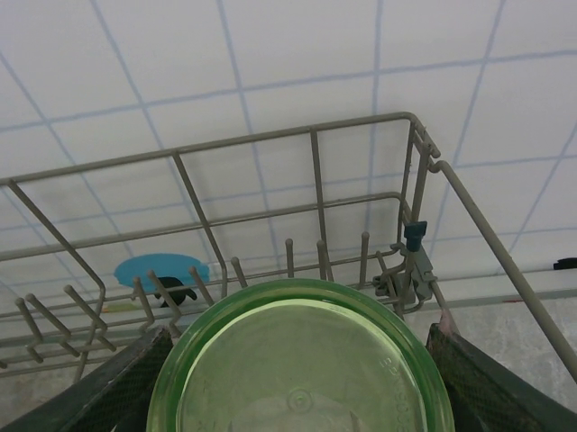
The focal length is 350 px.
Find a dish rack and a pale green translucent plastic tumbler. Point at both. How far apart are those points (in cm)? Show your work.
Dish rack: pixel (406, 283), depth: about 24.2 cm
Pale green translucent plastic tumbler: pixel (291, 355), depth: about 8.3 cm
Difference in the image plane: about 8.0 cm
Depth difference = 24.2 - 8.3 = 15.9 cm
Straight-line distance = sqrt(difference in the image plane^2 + depth difference^2) = sqrt(8.0^2 + 15.9^2) = 17.8 cm
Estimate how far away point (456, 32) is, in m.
0.19
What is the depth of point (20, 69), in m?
0.20
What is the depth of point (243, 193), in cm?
26.3
